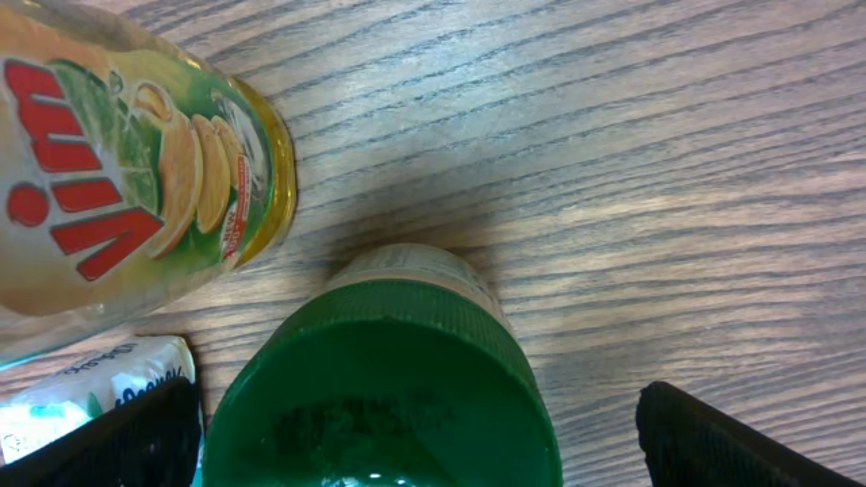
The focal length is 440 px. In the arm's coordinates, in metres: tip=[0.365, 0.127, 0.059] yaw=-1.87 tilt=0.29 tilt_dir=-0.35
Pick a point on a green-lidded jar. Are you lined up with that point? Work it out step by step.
Green-lidded jar: pixel (383, 397)
Going straight down, the gripper lands at: (428, 402)
Error right in the picture: about -0.009 m
Error up in the picture: about 0.011 m
Picture right, in the arm's axes = (cos(yaw), sin(yaw)) = (cos(-1.87), sin(-1.87)) = (-0.295, -0.956)
Picture up, in the arm's axes = (-sin(yaw), cos(yaw)) = (0.956, -0.295)
Move = error right * picture right + error up * picture up = -0.009 * (-0.295, -0.956) + 0.011 * (0.956, -0.295) = (0.013, 0.005) m
New position = tip + move = (0.365, 0.127) + (0.013, 0.005) = (0.378, 0.132) m
Distance to move = sqrt(0.013^2 + 0.005^2) = 0.014 m
Lined up (within 0.02 m)? 0.014 < 0.02, so yes
